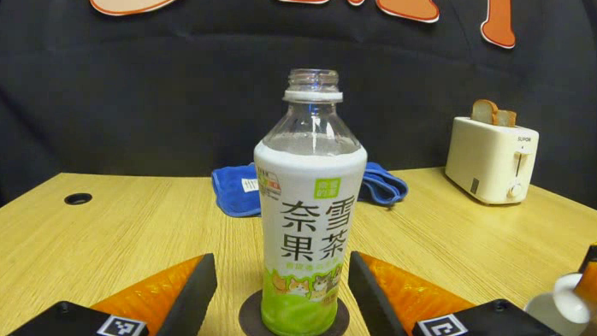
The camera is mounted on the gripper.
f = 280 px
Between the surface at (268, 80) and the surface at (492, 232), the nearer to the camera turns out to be the surface at (492, 232).
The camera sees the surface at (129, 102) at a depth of 438 mm.
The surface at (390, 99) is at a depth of 531 mm.
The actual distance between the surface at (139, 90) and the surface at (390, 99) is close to 501 mm.
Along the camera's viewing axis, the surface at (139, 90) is 431 mm out.
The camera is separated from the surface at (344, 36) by 448 mm.
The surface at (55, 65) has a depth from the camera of 359 mm.
